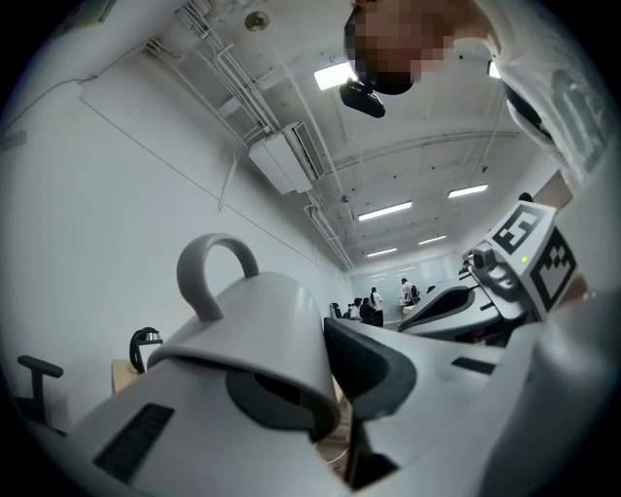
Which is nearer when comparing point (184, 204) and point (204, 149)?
point (184, 204)

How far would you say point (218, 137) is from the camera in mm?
1392

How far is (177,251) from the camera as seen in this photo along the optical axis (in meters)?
0.855

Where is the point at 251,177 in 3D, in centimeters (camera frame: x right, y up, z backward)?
(-89.8, 106.7, -194.7)

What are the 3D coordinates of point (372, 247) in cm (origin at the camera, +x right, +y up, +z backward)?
(259.0, 9.1, -609.0)

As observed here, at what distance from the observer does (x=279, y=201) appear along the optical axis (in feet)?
8.646

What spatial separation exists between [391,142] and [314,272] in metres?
3.066

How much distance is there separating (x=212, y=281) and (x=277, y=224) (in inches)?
57.18

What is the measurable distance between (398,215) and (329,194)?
8.979ft

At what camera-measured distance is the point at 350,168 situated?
2.817 metres

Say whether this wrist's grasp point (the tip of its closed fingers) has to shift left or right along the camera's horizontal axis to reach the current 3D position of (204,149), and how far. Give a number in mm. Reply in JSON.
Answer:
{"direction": "left", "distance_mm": 1177}

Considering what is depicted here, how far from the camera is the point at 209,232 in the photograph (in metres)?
1.162

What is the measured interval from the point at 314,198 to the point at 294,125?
4.206ft

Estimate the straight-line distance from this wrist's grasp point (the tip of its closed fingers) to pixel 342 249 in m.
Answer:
4.580

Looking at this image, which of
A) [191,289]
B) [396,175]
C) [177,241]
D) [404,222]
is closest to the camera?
[191,289]

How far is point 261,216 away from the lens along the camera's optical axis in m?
1.993

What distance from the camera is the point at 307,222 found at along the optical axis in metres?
3.777

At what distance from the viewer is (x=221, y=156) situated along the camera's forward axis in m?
1.423

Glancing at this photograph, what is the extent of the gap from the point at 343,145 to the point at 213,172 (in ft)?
6.571

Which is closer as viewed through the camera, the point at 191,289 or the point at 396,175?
the point at 191,289

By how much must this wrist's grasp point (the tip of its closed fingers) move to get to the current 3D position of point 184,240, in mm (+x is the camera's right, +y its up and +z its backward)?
(-1007, 123, -822)

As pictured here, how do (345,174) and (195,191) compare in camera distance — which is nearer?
(195,191)

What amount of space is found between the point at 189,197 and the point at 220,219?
1.210ft

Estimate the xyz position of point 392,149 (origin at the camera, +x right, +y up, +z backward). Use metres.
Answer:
(1.400, 1.741, -2.087)

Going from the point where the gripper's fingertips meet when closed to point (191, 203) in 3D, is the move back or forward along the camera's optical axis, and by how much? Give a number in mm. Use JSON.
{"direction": "forward", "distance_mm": 919}

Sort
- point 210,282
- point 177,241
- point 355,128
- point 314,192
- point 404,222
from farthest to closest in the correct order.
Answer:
point 404,222 → point 314,192 → point 355,128 → point 210,282 → point 177,241

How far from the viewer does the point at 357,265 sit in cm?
607.2
